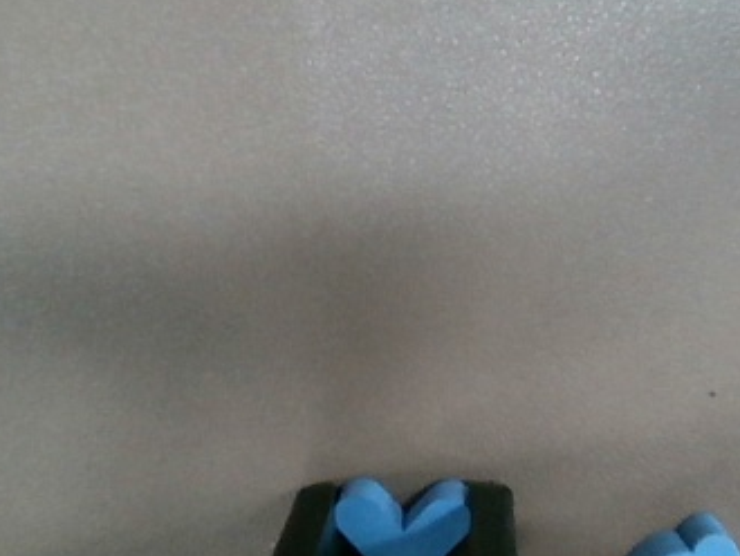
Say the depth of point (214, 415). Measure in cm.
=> Depth: 15.9 cm.
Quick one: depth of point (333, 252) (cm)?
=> The camera is 15.3 cm from point (333, 252).
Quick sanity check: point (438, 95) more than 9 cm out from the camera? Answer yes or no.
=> yes
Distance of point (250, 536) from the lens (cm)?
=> 16.2 cm.
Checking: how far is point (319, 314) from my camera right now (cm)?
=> It's roughly 15.5 cm from the lens.
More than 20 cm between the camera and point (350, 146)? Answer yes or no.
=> no
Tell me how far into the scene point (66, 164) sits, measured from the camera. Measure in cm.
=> Roughly 15.3 cm from the viewpoint.
